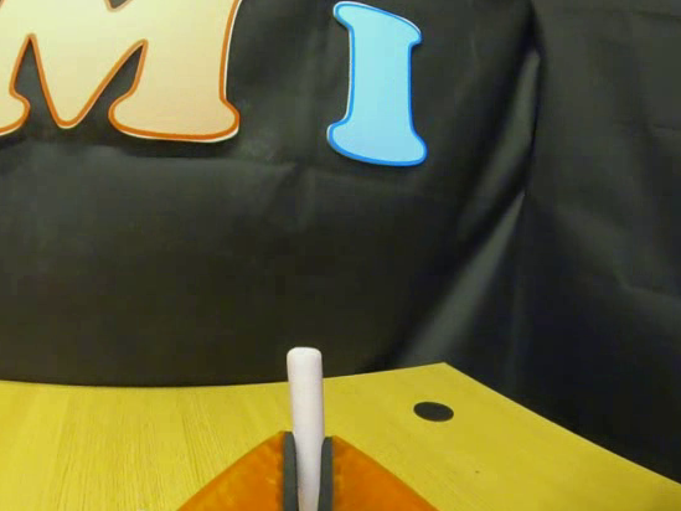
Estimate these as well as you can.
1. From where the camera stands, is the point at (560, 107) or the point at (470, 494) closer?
the point at (470, 494)
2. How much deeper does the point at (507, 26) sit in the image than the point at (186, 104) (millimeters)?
259 mm
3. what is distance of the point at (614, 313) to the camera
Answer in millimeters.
642 mm
